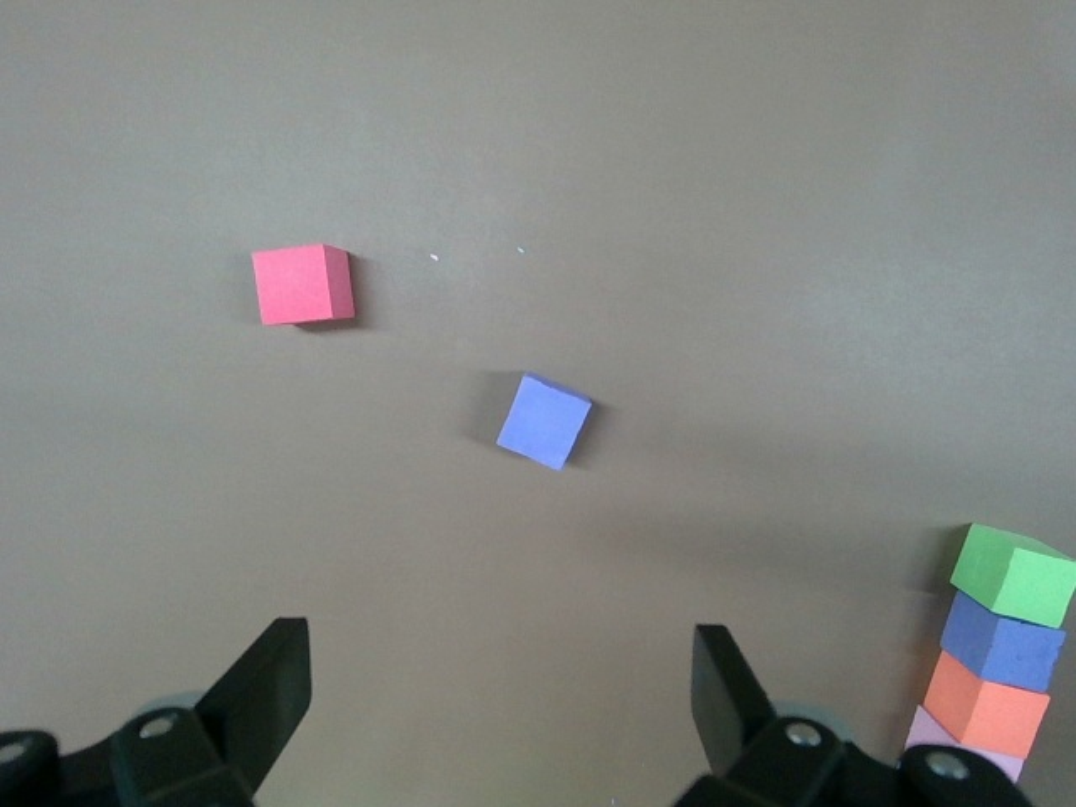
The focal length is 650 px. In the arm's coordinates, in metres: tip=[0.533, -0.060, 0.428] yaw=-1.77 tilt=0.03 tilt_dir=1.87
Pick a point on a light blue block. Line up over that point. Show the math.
Light blue block: at (547, 412)
Spot straight below the gripper: (542, 440)
Error right in the picture ≈ 0.004 m
Error up in the picture ≈ 0.022 m
Picture right, in the arm's axes = (cos(yaw), sin(yaw)) = (cos(-1.77), sin(-1.77)) = (-0.198, -0.980)
Picture up, in the arm's axes = (-sin(yaw), cos(yaw)) = (0.980, -0.198)
Move = error right * picture right + error up * picture up = 0.004 * (-0.198, -0.980) + 0.022 * (0.980, -0.198) = (0.021, -0.008) m
Goal = tip + move = (0.533, -0.060) + (0.021, -0.008) = (0.554, -0.068) m
Length of the move = sqrt(0.021^2 + (-0.008)^2) = 0.022 m
Lined up to begin with (within 0.02 m)? 0.022 >= 0.02, so no
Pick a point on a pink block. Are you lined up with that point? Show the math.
Pink block: at (305, 281)
Spot straight below the gripper: (542, 440)
Error right in the picture ≈ -0.188 m
Error up in the picture ≈ 0.132 m
Picture right, in the arm's axes = (cos(yaw), sin(yaw)) = (cos(-1.77), sin(-1.77)) = (-0.198, -0.980)
Picture up, in the arm's axes = (-sin(yaw), cos(yaw)) = (0.980, -0.198)
Move = error right * picture right + error up * picture up = -0.188 * (-0.198, -0.980) + 0.132 * (0.980, -0.198) = (0.167, 0.158) m
Goal = tip + move = (0.533, -0.060) + (0.167, 0.158) = (0.700, 0.098) m
Length of the move = sqrt(0.167^2 + 0.158^2) = 0.230 m
Lined up (within 0.02 m)? 0.230 >= 0.02, so no
